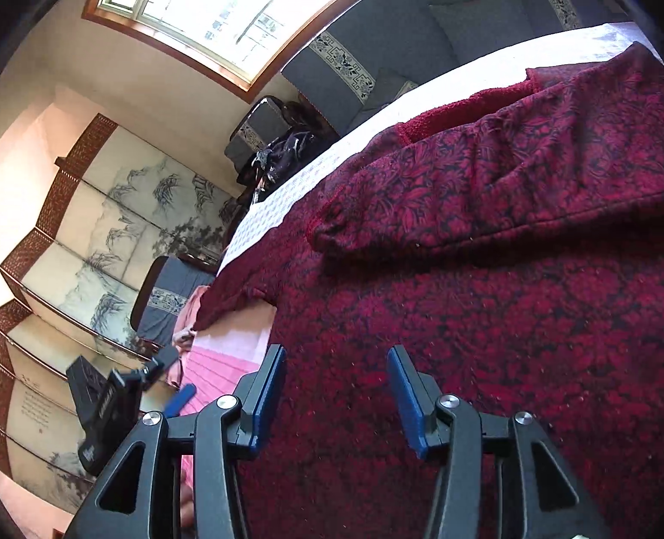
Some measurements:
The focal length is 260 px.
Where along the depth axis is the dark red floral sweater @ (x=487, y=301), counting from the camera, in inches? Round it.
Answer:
4 inches
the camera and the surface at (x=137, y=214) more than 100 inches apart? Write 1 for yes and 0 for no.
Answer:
0
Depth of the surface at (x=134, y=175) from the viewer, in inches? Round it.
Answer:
50 inches
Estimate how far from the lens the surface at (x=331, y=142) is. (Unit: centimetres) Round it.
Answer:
103 centimetres
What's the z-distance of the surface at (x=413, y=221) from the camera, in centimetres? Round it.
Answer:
15 centimetres
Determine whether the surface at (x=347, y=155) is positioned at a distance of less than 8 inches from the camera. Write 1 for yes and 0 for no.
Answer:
0
